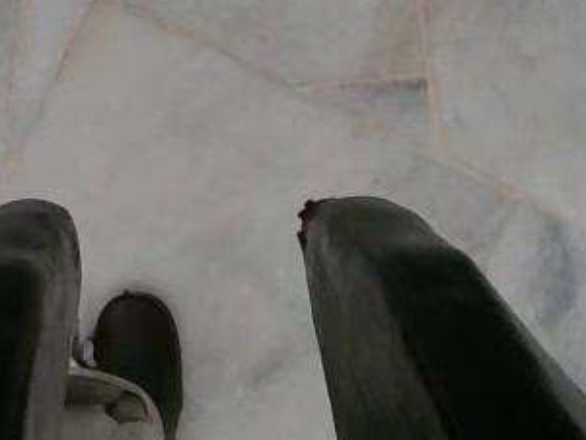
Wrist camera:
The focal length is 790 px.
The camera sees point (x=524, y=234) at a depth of 67.2 centimetres.
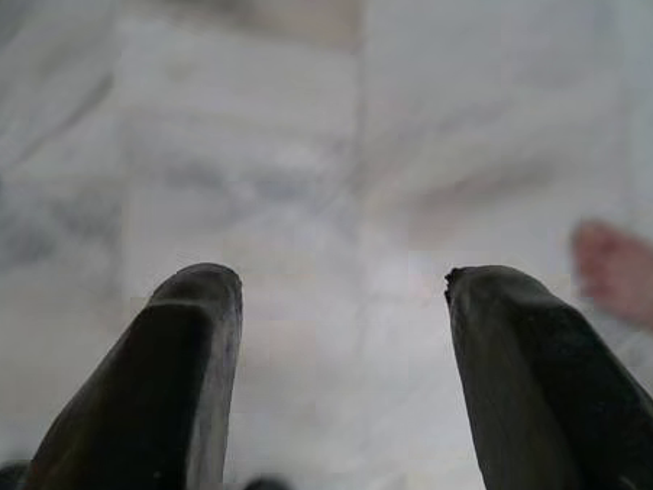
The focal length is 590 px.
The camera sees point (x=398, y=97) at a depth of 70.4 centimetres.
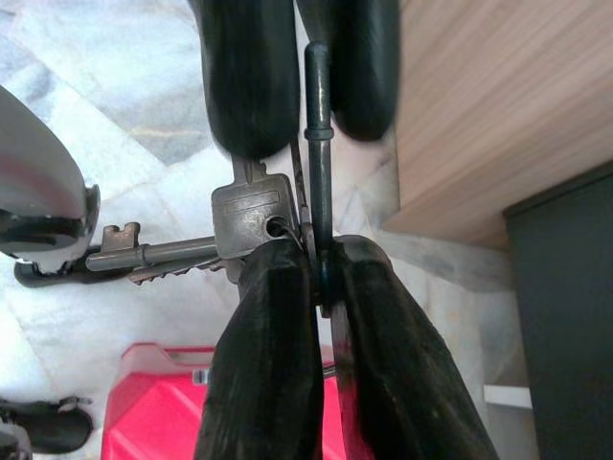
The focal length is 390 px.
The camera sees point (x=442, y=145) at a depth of 73.6 centimetres.
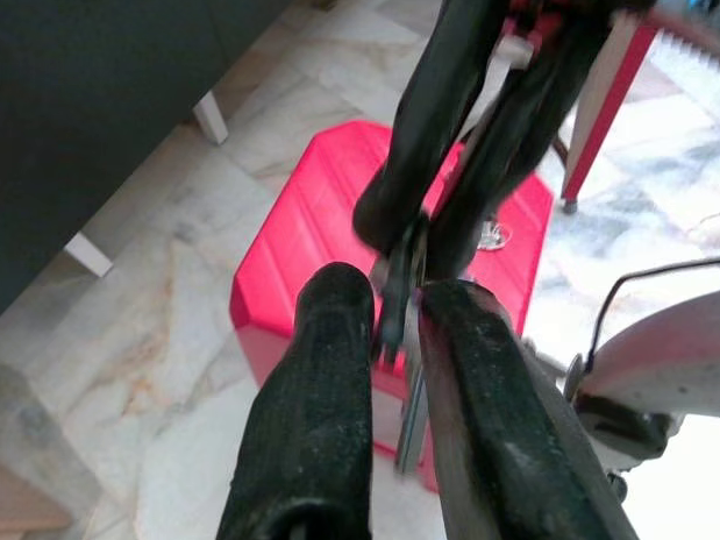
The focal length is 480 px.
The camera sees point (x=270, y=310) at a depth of 41.6 centimetres.
